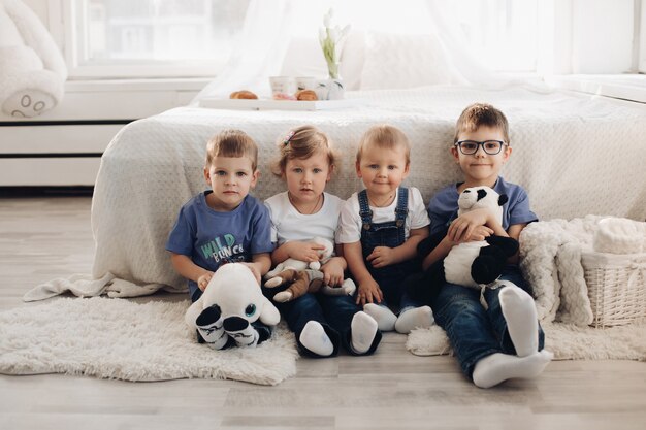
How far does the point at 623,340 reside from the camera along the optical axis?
202 centimetres

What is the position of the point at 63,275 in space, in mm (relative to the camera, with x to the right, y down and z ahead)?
(-908, 213, 2746)

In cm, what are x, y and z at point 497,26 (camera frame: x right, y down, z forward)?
(100, -108, 448)

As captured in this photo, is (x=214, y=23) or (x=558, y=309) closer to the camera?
(x=558, y=309)

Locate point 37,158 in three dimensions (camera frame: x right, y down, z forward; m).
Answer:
(-1.63, -0.32, 4.48)

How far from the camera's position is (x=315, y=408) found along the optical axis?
5.46ft

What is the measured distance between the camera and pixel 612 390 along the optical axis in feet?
5.76

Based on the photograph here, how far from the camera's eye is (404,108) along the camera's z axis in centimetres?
294

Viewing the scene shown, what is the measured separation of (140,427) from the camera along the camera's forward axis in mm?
1588

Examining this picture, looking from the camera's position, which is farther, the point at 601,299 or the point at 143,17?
the point at 143,17

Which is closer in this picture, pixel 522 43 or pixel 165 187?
pixel 165 187

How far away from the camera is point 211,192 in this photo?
2.37 m

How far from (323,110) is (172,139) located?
69cm

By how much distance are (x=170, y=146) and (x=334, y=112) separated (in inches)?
26.3

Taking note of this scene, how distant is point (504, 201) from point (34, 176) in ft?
10.3

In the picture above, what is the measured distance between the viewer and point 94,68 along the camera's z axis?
481cm

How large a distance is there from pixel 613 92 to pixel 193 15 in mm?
2703

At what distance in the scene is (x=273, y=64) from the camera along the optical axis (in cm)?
390

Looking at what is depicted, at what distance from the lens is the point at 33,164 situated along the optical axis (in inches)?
176

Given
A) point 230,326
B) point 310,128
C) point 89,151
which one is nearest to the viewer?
point 230,326

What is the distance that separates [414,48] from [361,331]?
2.39 m

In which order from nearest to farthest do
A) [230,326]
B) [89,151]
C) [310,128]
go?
1. [230,326]
2. [310,128]
3. [89,151]

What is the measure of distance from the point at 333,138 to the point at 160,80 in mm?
2346
